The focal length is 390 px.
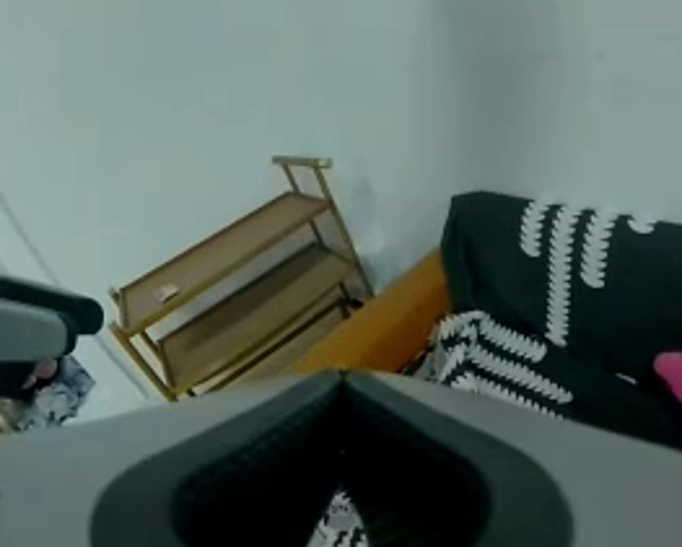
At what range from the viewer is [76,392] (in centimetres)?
127.0

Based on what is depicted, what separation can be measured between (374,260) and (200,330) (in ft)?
2.05

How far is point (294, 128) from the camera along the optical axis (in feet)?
4.28

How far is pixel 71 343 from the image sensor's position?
0.665 ft

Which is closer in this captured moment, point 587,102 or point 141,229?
point 587,102

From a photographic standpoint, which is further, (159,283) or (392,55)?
(159,283)

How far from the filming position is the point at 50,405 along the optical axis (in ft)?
3.99

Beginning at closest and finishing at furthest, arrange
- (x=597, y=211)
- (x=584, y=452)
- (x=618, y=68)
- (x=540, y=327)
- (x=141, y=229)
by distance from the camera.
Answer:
(x=584, y=452) → (x=618, y=68) → (x=597, y=211) → (x=540, y=327) → (x=141, y=229)

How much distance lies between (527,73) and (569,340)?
20.61 inches

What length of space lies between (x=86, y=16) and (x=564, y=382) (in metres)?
1.55

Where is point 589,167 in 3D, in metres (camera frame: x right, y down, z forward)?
(0.430, -0.167, 0.585)

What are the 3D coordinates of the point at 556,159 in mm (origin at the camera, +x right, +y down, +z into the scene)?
(393, -195, 633)

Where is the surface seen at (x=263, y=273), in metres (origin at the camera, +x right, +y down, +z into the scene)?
(-0.282, 0.004, 1.423)

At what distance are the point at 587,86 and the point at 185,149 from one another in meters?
1.13

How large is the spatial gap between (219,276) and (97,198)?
0.50 metres

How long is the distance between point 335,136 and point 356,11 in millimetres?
432

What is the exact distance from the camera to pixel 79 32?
90.0cm

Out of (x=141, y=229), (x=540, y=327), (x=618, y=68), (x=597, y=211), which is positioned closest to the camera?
(x=618, y=68)

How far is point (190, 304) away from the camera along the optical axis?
1.31m

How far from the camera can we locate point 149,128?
3.610ft

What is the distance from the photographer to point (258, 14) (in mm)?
1100

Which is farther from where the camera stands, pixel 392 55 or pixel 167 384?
pixel 167 384

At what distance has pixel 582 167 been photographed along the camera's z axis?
0.60m
